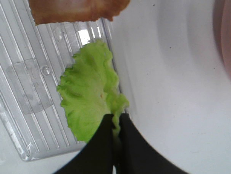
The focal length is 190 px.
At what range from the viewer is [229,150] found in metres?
0.21

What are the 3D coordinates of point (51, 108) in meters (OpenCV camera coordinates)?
(-0.064, 0.021, 0.188)

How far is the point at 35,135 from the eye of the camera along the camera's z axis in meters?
0.20

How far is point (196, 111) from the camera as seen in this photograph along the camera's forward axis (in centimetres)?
19.5

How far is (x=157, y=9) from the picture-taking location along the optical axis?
0.16 meters

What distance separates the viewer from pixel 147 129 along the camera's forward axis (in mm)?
201

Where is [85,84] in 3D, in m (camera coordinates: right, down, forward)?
(-0.026, -0.002, 0.162)

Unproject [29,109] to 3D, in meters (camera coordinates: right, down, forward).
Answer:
(-0.085, 0.022, 0.188)

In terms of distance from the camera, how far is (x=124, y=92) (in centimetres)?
18.6

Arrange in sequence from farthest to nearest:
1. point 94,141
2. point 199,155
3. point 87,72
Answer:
point 199,155, point 87,72, point 94,141

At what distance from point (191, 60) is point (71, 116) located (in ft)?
0.40

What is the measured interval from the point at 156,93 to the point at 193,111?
1.71 inches

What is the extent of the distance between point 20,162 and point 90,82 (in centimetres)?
12.7

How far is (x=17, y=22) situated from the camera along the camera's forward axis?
0.16 meters

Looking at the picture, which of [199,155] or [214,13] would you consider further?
[199,155]

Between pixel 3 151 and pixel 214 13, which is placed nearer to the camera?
pixel 214 13

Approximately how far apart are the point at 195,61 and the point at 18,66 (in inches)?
6.42

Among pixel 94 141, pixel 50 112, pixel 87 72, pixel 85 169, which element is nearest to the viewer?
pixel 85 169

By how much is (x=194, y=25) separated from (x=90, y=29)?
0.297 ft

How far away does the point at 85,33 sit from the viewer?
0.16 metres

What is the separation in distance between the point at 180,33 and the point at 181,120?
0.291ft

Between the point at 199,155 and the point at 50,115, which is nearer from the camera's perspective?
the point at 50,115

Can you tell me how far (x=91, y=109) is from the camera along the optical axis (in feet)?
0.54
